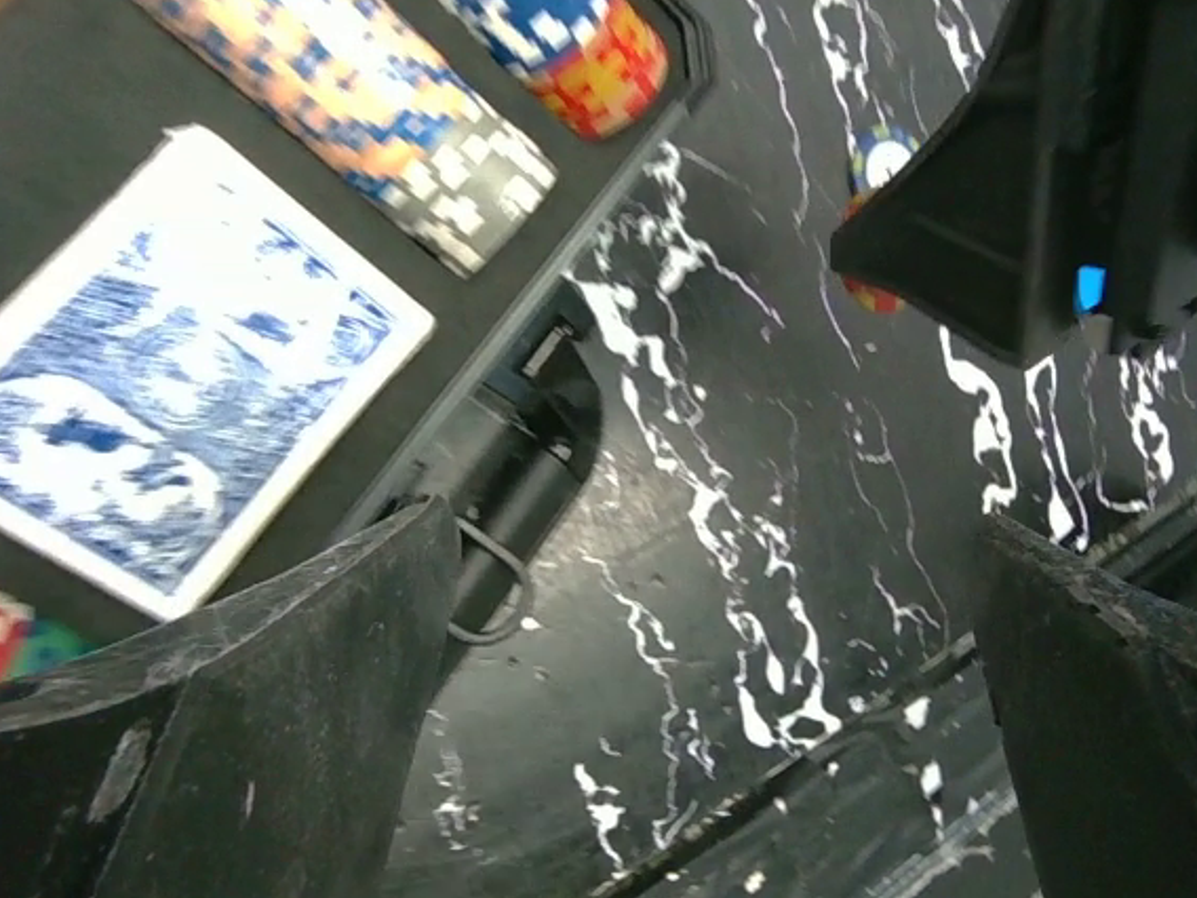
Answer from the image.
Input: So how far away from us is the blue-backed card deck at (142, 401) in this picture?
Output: That's 19 centimeters.
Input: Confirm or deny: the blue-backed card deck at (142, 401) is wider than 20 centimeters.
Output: nope
